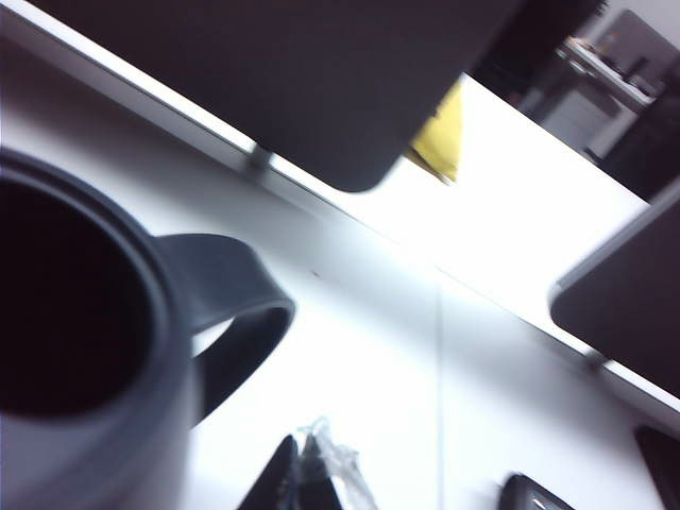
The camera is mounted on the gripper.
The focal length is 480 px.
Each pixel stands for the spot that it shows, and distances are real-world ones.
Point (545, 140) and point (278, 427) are 95.9 centimetres apart.
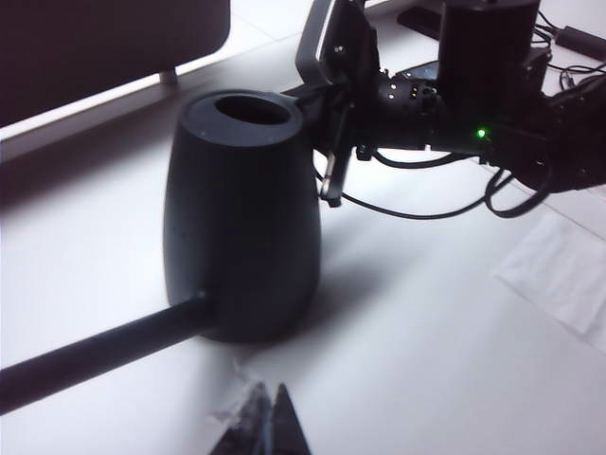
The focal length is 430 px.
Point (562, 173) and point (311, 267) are 18.6 centimetres apart.
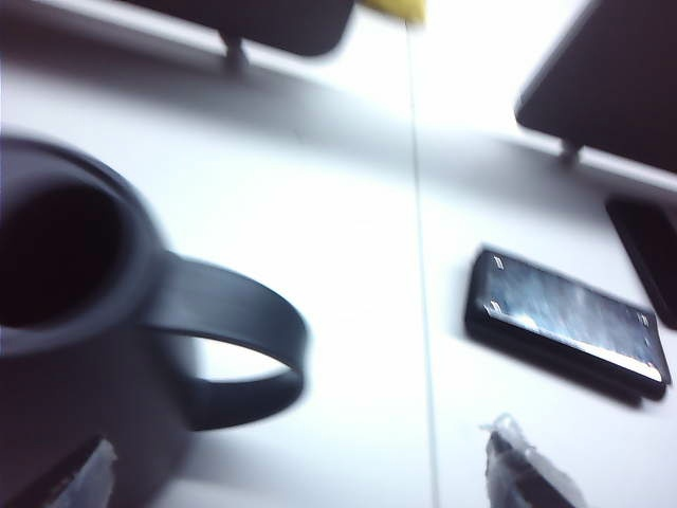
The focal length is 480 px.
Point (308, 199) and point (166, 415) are 23.5 centimetres apart.
